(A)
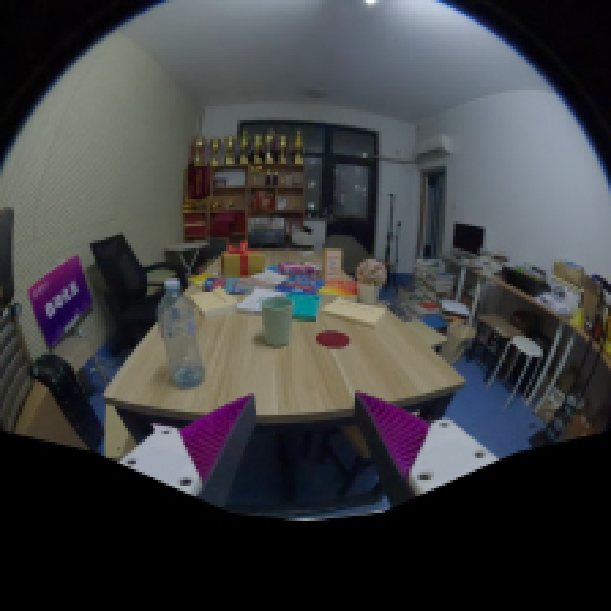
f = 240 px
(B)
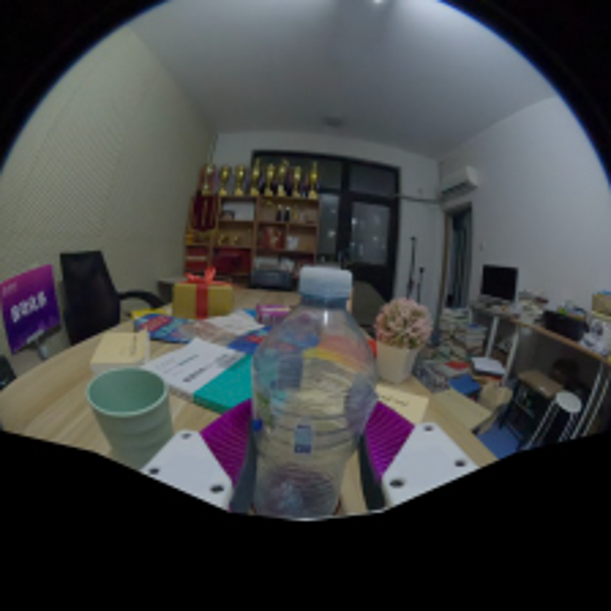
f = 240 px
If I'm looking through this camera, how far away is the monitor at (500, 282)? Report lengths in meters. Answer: 1.90m.
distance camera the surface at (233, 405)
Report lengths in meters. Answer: 0.31m.
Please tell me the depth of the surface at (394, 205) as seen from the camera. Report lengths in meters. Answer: 3.32m.
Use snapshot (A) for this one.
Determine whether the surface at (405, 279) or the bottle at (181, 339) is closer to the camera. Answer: The bottle at (181, 339).
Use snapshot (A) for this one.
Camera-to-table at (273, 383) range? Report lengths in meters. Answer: 0.47m.
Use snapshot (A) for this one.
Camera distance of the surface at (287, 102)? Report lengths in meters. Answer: 2.79m.
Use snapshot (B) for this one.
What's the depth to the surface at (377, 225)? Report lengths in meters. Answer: 3.38m.
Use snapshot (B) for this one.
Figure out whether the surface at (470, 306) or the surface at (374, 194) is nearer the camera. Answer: The surface at (470, 306).
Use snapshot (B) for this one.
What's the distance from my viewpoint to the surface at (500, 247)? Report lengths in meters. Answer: 1.94m.
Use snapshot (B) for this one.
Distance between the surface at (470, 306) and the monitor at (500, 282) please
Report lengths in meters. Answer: 0.50m.
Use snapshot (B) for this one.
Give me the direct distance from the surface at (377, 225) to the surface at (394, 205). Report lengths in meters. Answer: 0.44m.
